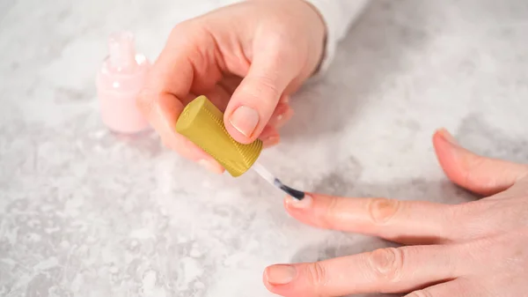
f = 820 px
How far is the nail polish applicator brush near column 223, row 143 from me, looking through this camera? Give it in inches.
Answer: Roughly 13.2 inches.
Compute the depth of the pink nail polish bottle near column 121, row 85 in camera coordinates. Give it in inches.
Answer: It's roughly 15.4 inches from the lens.
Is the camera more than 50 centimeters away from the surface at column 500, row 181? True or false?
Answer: False
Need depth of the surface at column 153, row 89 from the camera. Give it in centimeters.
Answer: Somewhere near 38.2 centimeters.
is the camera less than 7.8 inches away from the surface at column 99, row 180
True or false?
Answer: False
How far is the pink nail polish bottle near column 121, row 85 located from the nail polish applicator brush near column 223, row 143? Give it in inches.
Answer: It's about 3.2 inches.
